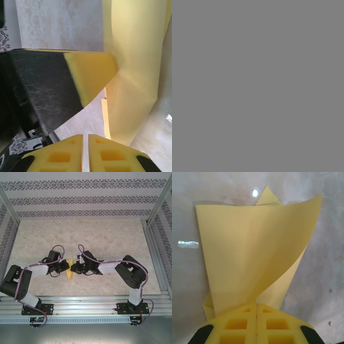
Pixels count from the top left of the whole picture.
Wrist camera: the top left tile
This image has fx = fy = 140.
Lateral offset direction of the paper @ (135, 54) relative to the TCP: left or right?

right

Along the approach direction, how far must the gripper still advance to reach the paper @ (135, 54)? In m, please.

0.021

